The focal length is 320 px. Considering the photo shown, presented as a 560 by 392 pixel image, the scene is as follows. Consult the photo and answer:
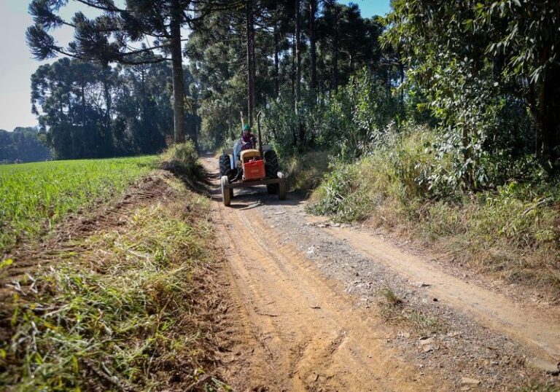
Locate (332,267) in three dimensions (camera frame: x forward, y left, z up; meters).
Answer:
(4.51, -0.74, -1.01)

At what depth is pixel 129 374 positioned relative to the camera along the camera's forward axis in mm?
2104

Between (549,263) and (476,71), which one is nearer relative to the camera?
(549,263)

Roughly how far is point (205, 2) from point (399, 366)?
664 inches

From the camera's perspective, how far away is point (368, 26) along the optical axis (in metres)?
26.4

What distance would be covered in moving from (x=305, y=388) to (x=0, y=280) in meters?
2.39

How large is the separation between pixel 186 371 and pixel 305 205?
6579 mm

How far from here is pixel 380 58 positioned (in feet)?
104

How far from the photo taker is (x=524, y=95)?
5.25m

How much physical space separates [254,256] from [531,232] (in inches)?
150

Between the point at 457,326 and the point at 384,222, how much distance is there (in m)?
3.26

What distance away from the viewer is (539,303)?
3.33 meters

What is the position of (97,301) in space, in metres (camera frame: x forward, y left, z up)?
(2.46, 1.40, -0.81)

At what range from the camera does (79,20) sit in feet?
46.4

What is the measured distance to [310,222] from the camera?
702 centimetres

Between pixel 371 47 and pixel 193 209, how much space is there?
24.7 m

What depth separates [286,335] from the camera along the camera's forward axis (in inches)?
121

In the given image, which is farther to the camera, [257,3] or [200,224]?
[257,3]

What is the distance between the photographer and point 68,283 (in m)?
2.52

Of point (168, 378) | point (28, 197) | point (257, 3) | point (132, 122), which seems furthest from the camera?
point (132, 122)

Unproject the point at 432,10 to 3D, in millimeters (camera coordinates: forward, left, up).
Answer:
(5039, -2380, 2906)

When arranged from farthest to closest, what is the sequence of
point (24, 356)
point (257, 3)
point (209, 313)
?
1. point (257, 3)
2. point (209, 313)
3. point (24, 356)

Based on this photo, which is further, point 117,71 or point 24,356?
point 117,71
